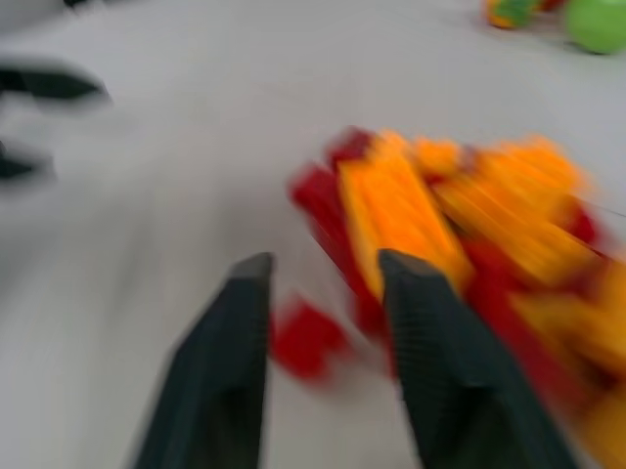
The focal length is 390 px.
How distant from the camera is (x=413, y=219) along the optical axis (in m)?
0.183

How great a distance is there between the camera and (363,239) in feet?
0.606

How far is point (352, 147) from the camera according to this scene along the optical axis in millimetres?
243

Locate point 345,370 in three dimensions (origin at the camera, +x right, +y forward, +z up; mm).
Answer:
(17, 170, -60)

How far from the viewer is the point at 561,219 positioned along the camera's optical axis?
20.0 cm

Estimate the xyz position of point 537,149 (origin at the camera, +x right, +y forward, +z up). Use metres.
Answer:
(0.128, 0.213, 0.048)

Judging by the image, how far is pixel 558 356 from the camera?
16.1cm

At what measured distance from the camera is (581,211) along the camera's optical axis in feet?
0.698

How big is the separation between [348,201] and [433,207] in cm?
4.3

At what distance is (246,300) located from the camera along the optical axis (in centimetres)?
7.4

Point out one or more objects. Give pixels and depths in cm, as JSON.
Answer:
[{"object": "long yellow-orange brick", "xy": [391, 214], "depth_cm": 18.6}]

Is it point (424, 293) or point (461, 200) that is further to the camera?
point (461, 200)

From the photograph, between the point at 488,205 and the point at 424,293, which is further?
the point at 488,205

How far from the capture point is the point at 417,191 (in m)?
0.197

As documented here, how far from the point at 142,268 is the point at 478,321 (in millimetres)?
199

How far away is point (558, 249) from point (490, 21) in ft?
1.417

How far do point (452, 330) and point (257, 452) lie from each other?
0.143 feet

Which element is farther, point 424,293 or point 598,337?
point 598,337
